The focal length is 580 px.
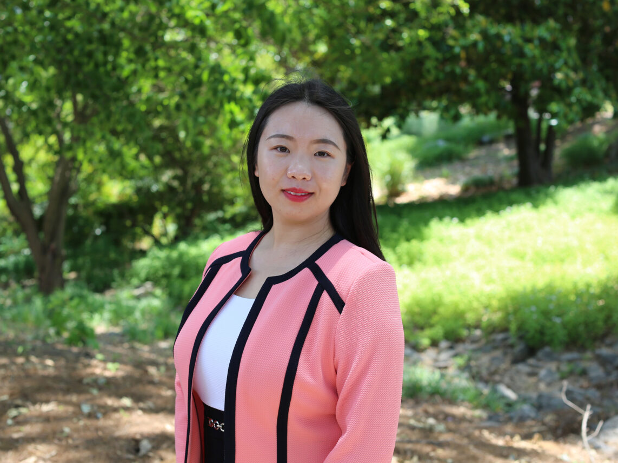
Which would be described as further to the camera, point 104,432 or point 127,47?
point 127,47

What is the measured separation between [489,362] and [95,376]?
10.6ft

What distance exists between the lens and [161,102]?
5.72 metres

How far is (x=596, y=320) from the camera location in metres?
4.90

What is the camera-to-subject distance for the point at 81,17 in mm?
4884

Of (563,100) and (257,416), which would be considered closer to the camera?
(257,416)

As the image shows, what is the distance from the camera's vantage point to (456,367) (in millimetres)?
5083

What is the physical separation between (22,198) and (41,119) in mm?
2310

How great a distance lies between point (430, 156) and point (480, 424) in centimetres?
1264

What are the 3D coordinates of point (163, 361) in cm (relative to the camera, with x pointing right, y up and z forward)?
(-122, -109, 484)

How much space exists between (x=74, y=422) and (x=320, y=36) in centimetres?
653

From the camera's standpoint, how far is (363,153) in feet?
4.98

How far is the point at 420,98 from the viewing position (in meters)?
10.3

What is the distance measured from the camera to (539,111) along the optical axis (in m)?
9.71

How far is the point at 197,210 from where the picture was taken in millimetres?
11471

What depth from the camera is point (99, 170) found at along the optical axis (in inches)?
318

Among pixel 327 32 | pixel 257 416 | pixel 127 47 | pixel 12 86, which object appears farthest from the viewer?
pixel 327 32

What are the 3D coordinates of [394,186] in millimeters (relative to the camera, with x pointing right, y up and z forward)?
(1960, 1037, 13231)

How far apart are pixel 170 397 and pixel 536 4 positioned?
361 inches

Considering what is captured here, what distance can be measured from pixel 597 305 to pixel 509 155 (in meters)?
10.9

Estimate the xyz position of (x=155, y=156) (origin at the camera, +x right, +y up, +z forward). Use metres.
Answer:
(-2.88, 1.40, 10.84)

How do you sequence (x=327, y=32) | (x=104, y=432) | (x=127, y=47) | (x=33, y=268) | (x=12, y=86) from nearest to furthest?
(x=104, y=432) → (x=127, y=47) → (x=12, y=86) → (x=327, y=32) → (x=33, y=268)
